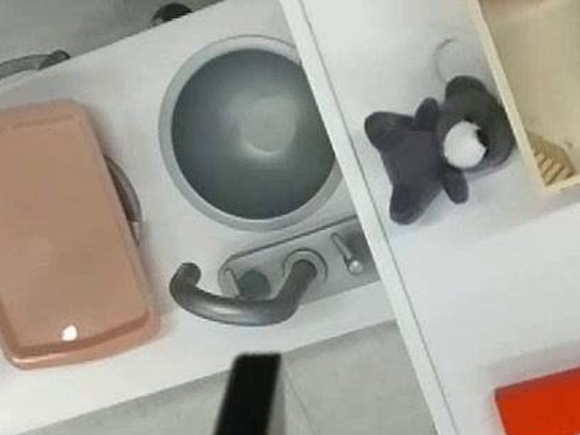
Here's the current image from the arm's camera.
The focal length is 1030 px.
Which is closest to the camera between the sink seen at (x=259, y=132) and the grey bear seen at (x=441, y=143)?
grey bear
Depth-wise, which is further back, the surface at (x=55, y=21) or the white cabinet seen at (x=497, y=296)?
surface at (x=55, y=21)
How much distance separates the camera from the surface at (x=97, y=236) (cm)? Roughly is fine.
92
